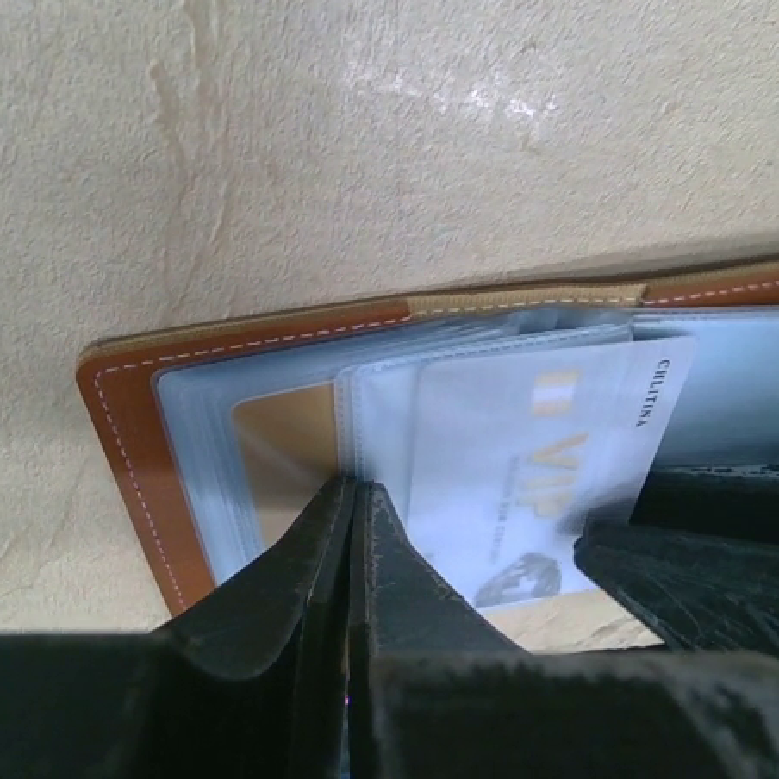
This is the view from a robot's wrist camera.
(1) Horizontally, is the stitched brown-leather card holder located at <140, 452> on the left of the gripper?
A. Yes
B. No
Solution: A
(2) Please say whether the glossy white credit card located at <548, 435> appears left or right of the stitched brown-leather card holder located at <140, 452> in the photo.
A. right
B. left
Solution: A
